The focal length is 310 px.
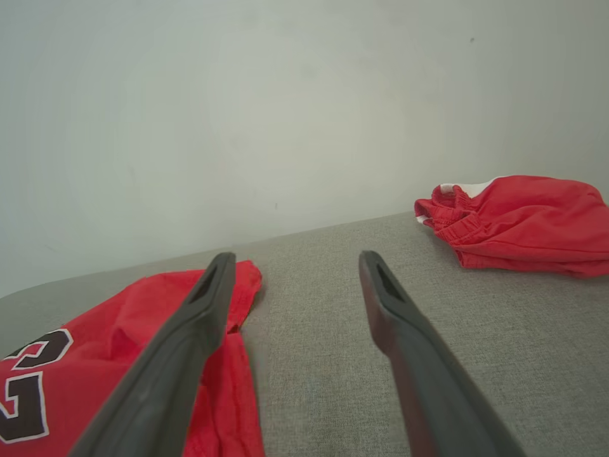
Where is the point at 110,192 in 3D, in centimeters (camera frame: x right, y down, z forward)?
(-39.3, -7.4, 62.7)

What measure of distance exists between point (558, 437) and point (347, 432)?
0.380ft

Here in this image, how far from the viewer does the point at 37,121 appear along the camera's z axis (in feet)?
1.924

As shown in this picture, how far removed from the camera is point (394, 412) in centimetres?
18.4

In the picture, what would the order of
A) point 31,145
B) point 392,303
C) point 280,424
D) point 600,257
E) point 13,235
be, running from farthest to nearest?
point 13,235, point 31,145, point 600,257, point 280,424, point 392,303

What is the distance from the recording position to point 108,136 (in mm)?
582

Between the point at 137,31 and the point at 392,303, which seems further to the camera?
the point at 137,31

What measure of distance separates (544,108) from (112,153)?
0.750 meters

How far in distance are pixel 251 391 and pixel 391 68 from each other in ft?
1.590

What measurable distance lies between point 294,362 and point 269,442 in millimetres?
60

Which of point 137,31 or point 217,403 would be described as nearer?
point 217,403

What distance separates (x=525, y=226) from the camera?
25.3 centimetres

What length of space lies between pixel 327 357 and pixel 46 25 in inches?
27.30

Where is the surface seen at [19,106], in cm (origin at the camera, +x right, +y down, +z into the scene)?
(-53.5, -22.9, 57.8)

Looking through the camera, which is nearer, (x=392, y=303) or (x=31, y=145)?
(x=392, y=303)

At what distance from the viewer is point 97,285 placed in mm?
459

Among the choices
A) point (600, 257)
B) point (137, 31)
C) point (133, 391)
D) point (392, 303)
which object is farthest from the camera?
point (137, 31)

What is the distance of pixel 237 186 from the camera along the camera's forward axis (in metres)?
0.594

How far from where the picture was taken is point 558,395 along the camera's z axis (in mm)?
168

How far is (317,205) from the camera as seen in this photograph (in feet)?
1.941

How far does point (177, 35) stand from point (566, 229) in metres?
0.576

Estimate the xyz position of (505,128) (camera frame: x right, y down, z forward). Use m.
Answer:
(0.324, -0.162, 0.499)

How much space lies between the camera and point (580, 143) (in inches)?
19.39
